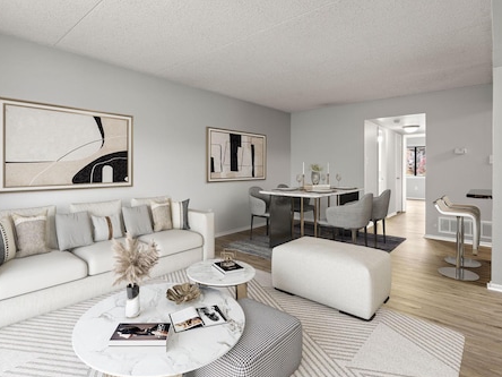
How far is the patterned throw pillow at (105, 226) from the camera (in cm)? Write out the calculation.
Endpoints: (92, 228), (120, 228)
Actual size ≈ 31.6 cm
Size in the image = 120 − 92 = 28 px
Focal length ≈ 300 px
Distance = focal length × actual size / size in the image = 300 × 31.6 / 28 = 338.6 cm
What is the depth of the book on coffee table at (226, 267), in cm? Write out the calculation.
Endpoints: (214, 267), (242, 266)
Actual size ≈ 24.4 cm
Size in the image = √((242 − 214)² + (267 − 266)²) = 28 px
Distance = focal length × actual size / size in the image = 300 × 24.4 / 28 = 261.4 cm
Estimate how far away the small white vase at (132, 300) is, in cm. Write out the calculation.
Endpoints: (132, 283), (132, 318)
Actual size ≈ 21.0 cm
Size in the image = 318 − 283 = 35 px
Distance = focal length × actual size / size in the image = 300 × 21.0 / 35 = 180.0 cm
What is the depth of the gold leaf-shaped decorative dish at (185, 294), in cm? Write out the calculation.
Endpoints: (166, 296), (201, 291)
Actual size ≈ 24.1 cm
Size in the image = √((201 − 166)² + (296 − 291)²) = 35 px
Distance = focal length × actual size / size in the image = 300 × 24.1 / 35 = 206.6 cm
